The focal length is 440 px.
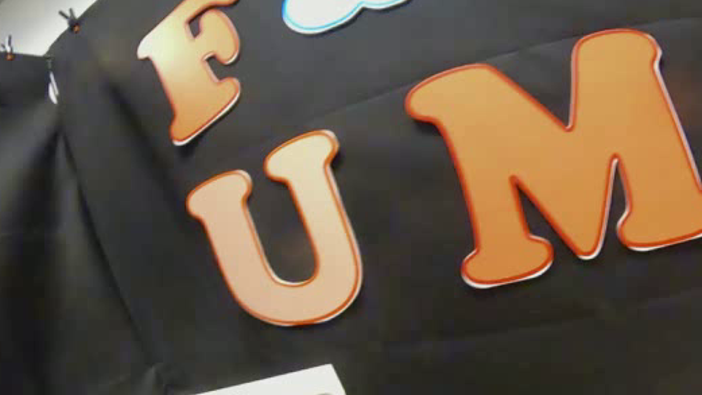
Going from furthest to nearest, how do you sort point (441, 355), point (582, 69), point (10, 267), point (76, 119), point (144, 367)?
point (76, 119), point (144, 367), point (10, 267), point (441, 355), point (582, 69)

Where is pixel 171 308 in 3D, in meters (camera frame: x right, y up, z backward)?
(-0.359, -0.248, -0.790)

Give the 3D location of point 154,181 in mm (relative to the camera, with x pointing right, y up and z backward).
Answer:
(-395, 48, -818)

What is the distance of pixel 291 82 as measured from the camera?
2.195 feet

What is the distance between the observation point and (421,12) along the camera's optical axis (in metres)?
0.579

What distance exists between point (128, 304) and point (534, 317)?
2.588 ft

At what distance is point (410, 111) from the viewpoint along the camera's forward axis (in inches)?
22.95

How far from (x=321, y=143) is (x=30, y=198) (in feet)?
2.129

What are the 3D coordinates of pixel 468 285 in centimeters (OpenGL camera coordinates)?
(15.7, -12.3, -54.6)

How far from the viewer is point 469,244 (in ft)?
1.798

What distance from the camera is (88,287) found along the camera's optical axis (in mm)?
773

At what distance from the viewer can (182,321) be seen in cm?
78.2

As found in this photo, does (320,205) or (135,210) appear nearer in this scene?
(320,205)

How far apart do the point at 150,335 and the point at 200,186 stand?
1.262ft

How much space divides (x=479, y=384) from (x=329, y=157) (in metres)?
0.422

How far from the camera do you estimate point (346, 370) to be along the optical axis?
0.616 metres

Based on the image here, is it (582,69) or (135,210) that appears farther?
(135,210)

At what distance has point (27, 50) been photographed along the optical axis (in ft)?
3.283

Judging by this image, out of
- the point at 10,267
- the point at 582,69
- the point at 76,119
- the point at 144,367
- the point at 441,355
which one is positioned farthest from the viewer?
the point at 76,119

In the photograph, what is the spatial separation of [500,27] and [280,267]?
531 mm

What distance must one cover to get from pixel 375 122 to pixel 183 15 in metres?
0.499

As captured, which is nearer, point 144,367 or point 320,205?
point 320,205

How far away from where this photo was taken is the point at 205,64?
747mm
